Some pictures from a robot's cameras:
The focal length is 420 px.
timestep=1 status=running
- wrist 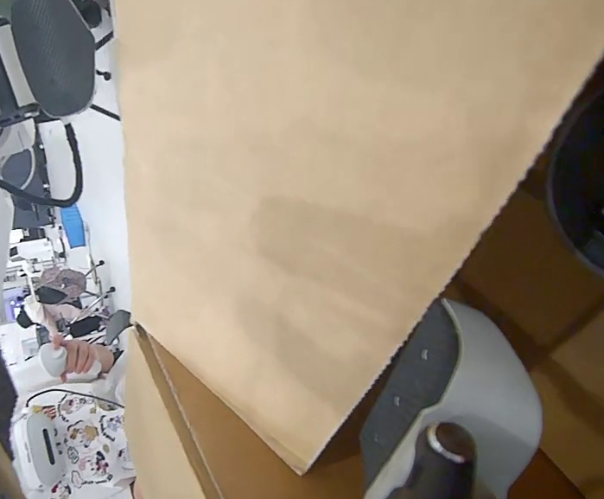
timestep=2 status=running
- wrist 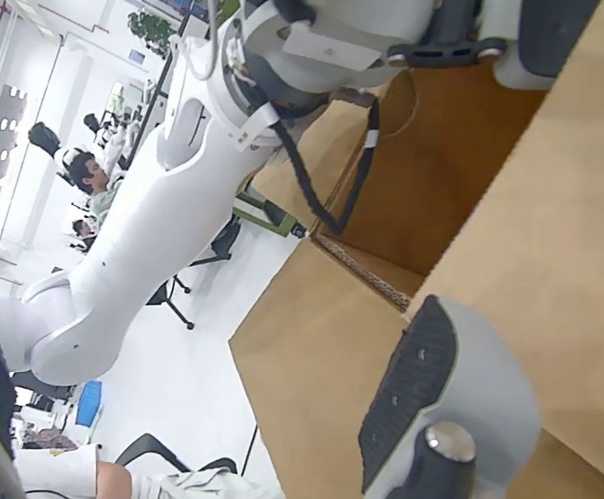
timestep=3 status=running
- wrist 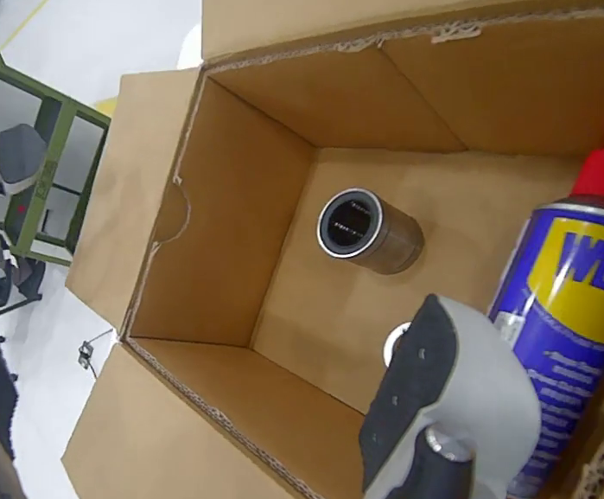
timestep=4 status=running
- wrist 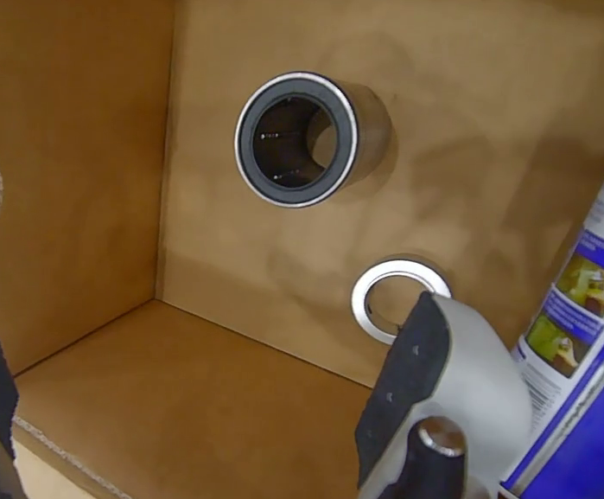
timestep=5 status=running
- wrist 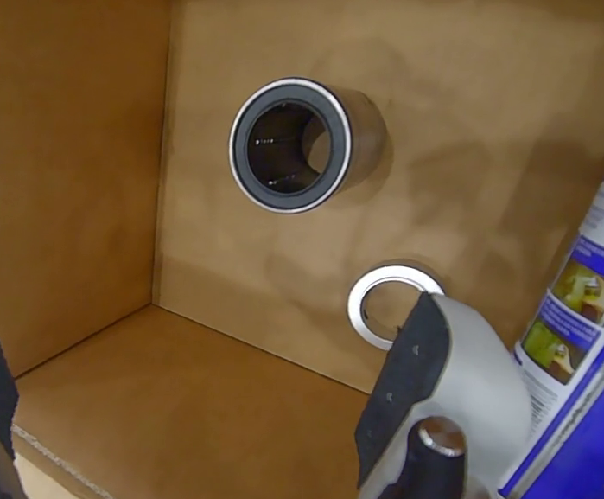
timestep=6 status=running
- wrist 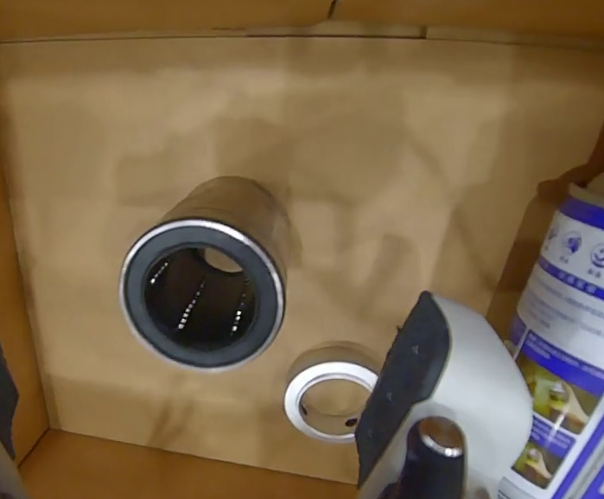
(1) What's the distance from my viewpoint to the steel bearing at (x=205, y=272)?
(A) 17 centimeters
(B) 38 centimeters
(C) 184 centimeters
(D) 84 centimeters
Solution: A
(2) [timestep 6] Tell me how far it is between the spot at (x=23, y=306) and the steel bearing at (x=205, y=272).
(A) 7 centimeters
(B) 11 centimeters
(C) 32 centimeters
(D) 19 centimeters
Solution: B
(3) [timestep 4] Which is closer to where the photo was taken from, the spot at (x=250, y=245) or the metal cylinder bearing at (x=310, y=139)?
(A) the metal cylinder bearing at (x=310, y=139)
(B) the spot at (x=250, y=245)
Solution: A
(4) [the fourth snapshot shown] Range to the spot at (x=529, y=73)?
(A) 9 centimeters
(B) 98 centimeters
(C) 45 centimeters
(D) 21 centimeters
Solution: D
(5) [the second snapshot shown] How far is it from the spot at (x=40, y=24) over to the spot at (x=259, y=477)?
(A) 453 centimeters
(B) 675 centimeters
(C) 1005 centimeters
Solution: B
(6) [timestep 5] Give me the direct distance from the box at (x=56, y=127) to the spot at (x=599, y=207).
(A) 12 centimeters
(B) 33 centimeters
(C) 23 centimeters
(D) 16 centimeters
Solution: C
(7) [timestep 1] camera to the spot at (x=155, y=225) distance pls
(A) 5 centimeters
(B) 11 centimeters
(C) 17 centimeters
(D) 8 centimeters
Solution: C
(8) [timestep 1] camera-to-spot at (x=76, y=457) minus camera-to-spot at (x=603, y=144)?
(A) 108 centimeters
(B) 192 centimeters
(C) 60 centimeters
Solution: C
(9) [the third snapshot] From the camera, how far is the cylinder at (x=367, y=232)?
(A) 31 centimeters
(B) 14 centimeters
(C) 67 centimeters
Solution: A
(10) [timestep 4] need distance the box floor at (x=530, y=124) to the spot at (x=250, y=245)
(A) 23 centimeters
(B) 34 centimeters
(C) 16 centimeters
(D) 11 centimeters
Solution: C
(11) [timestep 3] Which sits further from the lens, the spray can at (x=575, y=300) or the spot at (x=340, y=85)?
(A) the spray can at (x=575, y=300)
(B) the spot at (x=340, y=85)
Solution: B
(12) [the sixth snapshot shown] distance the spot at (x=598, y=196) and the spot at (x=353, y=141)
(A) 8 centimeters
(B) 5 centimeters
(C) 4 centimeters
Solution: A
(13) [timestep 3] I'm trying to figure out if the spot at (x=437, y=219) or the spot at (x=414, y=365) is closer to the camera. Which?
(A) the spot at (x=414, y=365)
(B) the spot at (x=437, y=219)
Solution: A
